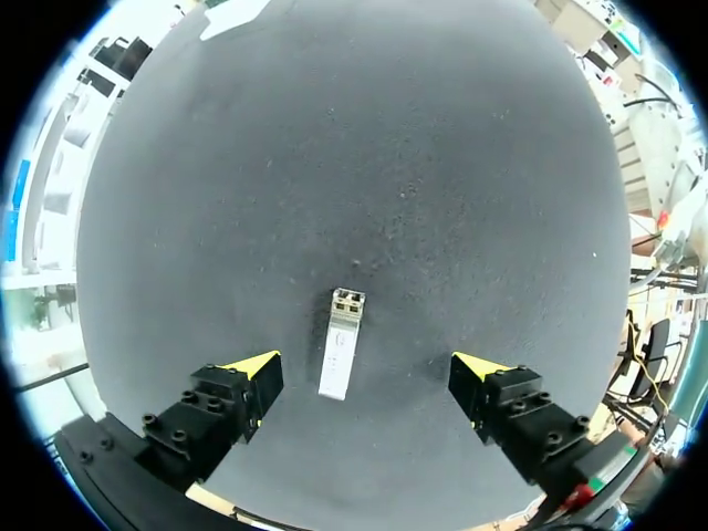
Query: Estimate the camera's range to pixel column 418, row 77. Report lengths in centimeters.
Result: 10 centimeters
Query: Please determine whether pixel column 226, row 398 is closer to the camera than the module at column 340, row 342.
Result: yes
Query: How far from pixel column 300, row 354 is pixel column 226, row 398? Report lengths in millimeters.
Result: 47 millimeters
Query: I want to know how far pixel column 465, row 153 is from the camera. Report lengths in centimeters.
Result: 10 centimeters
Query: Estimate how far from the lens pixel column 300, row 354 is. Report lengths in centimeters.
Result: 11 centimeters
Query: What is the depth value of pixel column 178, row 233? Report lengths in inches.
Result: 4 inches
